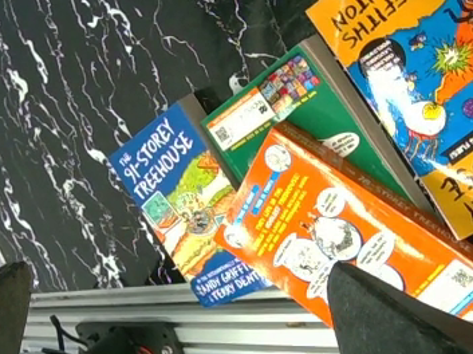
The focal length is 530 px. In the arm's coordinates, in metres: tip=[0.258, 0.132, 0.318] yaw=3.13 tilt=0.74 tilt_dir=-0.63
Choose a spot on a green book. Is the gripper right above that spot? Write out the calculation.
Green book: at (307, 90)
Spot straight below the gripper: (431, 80)
Offset right in the picture ≈ -0.086 m
Offset up in the picture ≈ -0.018 m
Picture right, in the arm's axes = (cos(yaw), sin(yaw)) = (cos(3.13), sin(3.13)) = (-1.000, 0.012)
Picture up, in the arm's axes = (-sin(yaw), cos(yaw)) = (-0.012, -1.000)
Move = offset right * picture right + offset up * picture up = -0.086 * (-1.000, 0.012) + (-0.018) * (-0.012, -1.000) = (0.086, 0.017) m
Target = tip + move = (0.258, 0.132) + (0.086, 0.017) = (0.344, 0.149) m
Distance to move = sqrt(0.086^2 + 0.017^2) = 0.088 m
Lined up (within 0.02 m)? 0.088 >= 0.02, so no
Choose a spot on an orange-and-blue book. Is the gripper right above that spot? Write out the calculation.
Orange-and-blue book: at (462, 32)
Spot straight below the gripper: (431, 80)
Offset right in the picture ≈ 0.013 m
Offset up in the picture ≈ 0.032 m
Picture right, in the arm's axes = (cos(yaw), sin(yaw)) = (cos(3.13), sin(3.13)) = (-1.000, 0.012)
Picture up, in the arm's axes = (-sin(yaw), cos(yaw)) = (-0.012, -1.000)
Move = offset right * picture right + offset up * picture up = 0.013 * (-1.000, 0.012) + 0.032 * (-0.012, -1.000) = (-0.013, -0.032) m
Target = tip + move = (0.258, 0.132) + (-0.013, -0.032) = (0.245, 0.100) m
Distance to move = sqrt((-0.013)^2 + (-0.032)^2) = 0.035 m
Lined up (within 0.02 m)? 0.035 >= 0.02, so no
